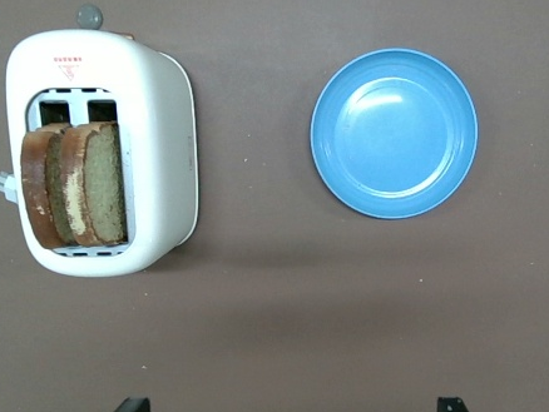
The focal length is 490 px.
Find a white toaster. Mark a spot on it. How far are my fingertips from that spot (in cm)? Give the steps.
Where the fingertips would meet: pixel (295, 408), depth ≈ 16.4 cm
White toaster: pixel (73, 75), depth ≈ 41.5 cm
Forward = object depth - fingertip depth = 41.5 - 16.4 = 25.1 cm
Right of the fingertips ≈ -20.7 cm
Down from the fingertips ≈ -19.1 cm
Straight-line distance = sqrt(forward^2 + right^2 + down^2) = sqrt(25.1^2 + (-20.7)^2 + (-19.1)^2) = 37.7 cm
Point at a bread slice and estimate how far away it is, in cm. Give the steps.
Pixel: (92, 180)
Opposite edges: (87, 124), (97, 244)
Size in the image = sqrt((97 - 87)^2 + (244 - 124)^2) = 120 px
True size ≈ 9.9 cm
Depth = focal length * true size / size in the image = 490 * 9.9 / 120 = 40.4 cm
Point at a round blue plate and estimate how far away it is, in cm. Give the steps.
Pixel: (392, 124)
Opposite edges: (394, 49), (394, 218)
Size in the image = 218 - 49 = 169 px
True size ≈ 19.8 cm
Depth = focal length * true size / size in the image = 490 * 19.8 / 169 = 57.4 cm
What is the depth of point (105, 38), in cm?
41.5
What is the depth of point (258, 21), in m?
0.566
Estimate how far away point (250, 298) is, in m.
0.627
